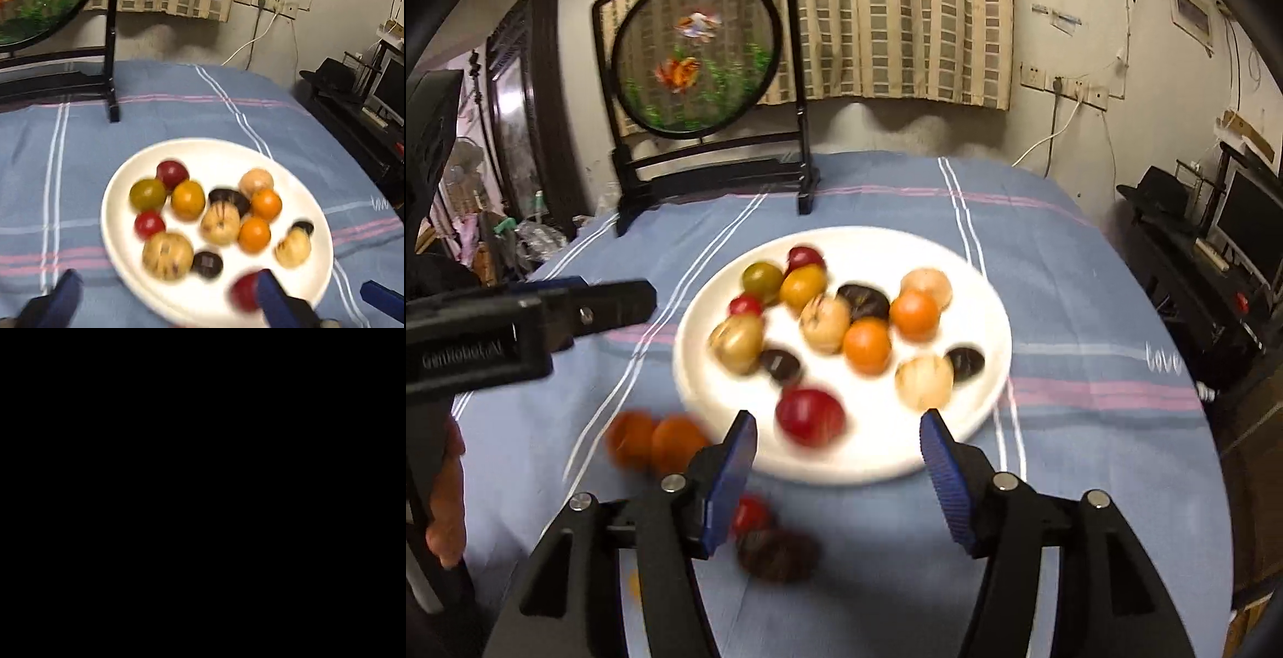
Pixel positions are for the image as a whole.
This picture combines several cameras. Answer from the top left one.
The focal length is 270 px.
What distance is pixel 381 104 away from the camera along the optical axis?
125.6 centimetres

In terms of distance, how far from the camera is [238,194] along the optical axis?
30.4cm

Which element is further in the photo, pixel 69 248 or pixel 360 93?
pixel 360 93

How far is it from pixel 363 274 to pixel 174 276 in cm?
25.0

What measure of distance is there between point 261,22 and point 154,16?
19.24 inches

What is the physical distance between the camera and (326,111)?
1154 mm

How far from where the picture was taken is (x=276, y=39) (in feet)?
3.854

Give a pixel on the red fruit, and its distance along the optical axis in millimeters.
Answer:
(243, 293), 196 millimeters

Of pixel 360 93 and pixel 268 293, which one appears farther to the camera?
pixel 360 93

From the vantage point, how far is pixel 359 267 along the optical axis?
0.285 metres

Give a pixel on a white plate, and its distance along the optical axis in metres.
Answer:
(320, 224), 0.298 metres

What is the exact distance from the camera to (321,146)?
481 millimetres

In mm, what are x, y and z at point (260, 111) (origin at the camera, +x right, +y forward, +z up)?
(118, 521, 106)

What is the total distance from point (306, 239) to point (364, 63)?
133.4cm

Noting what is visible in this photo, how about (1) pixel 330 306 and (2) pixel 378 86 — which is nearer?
(1) pixel 330 306

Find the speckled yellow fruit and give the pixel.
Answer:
[168, 256]

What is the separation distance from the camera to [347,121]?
1.065m

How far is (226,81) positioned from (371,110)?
914 mm

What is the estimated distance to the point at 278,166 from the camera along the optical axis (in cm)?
35.8

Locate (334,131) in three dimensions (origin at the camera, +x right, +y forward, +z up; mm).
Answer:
(603, 1113, 159)
